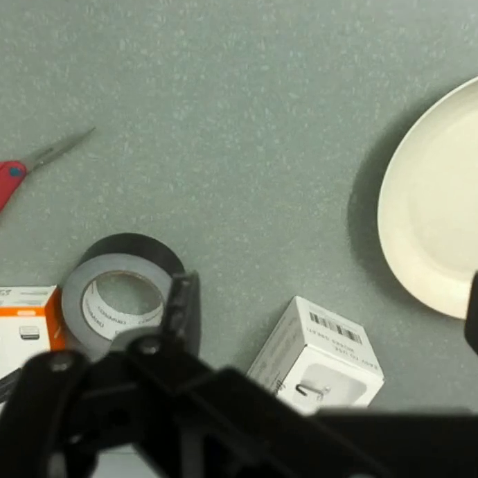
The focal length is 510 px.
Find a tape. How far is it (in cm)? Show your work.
Pixel: (134, 255)
Edges: (64, 319), (176, 256)
Size in the image = √((176 − 64)² + (319 − 256)²) = 129 px
Physical size ≈ 12.2 cm
Depth = focal length × physical size / size in the image = 510 × 12.2 / 129 = 48.2 cm
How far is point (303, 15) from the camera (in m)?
0.440
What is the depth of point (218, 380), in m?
0.096
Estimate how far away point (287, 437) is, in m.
0.081
